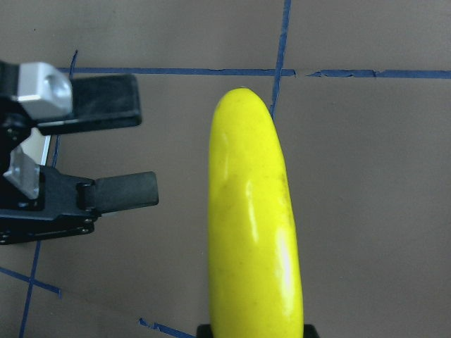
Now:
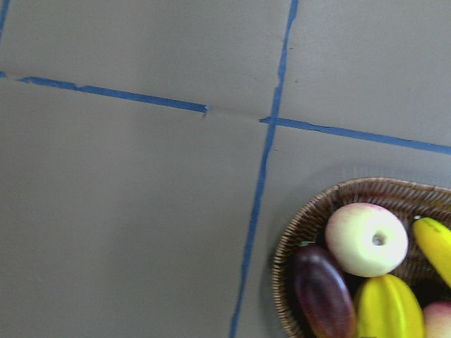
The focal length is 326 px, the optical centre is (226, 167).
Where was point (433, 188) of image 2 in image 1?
out of view
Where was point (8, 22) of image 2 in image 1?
[293, 21]
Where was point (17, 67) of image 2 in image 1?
[309, 63]
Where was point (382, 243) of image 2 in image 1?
out of view
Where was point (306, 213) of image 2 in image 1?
out of view
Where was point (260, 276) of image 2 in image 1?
out of view
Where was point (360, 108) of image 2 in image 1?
out of view
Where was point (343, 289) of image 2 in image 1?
out of view
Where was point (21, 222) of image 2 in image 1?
[331, 215]
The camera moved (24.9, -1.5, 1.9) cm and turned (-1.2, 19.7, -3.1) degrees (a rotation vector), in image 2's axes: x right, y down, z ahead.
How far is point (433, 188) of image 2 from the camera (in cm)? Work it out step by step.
Same point in image 1: out of view, so can't triangulate
Estimated depth ≈ 36.8 cm
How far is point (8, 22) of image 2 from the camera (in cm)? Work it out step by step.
Same point in image 1: (293, 21)
Lens distortion: small
Without the rotation = (293, 21) rotated by (1.2, -19.7, 3.1) degrees = (188, 16)
Disparity in x = 188 - 8 = 180 px
Pixels from centre = 188 - 226 = -38 px
Depth = (focal length · move right - pixels from centre · move ahead) / disparity = (326 · 24.9 - (-38) · 1.9) / 180 = (8117.4 - (-72.2)) / 180 = 8189.6 / 180 = 45.5 cm
